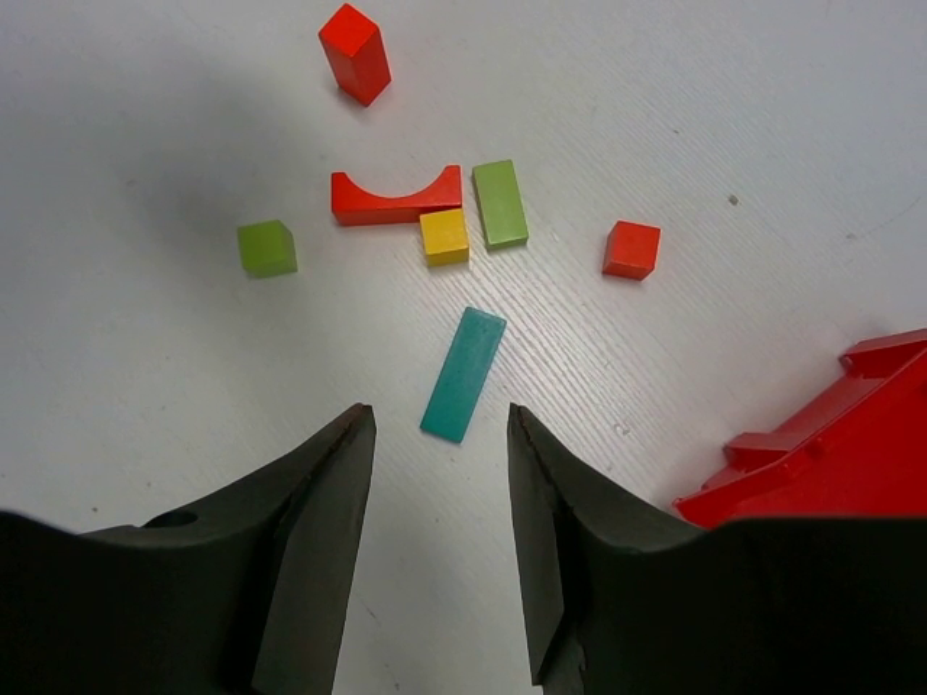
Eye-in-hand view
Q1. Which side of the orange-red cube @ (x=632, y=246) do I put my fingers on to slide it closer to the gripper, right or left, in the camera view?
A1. right

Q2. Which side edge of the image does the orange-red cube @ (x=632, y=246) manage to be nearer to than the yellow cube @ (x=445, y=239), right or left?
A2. right

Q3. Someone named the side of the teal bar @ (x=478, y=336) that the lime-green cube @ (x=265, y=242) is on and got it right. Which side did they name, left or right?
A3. left

